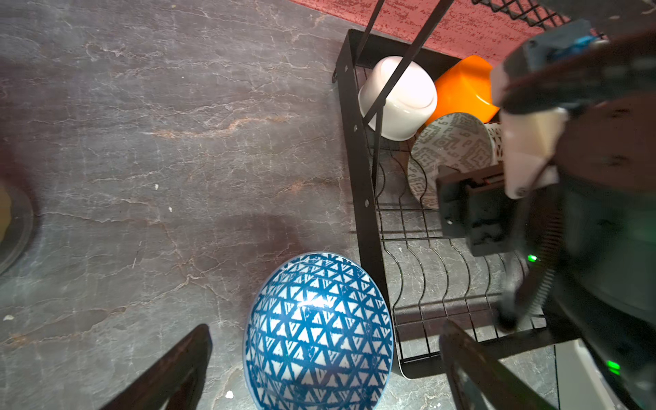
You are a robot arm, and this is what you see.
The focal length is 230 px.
[request] If the dish rack at x=436, y=284 is the target, which direction of camera turn would worsen the aim, left or right?
[reply] Left
[request] Does the left side of the frame lie nearer to the dish rack at x=436, y=284 than the right side does?
[reply] No
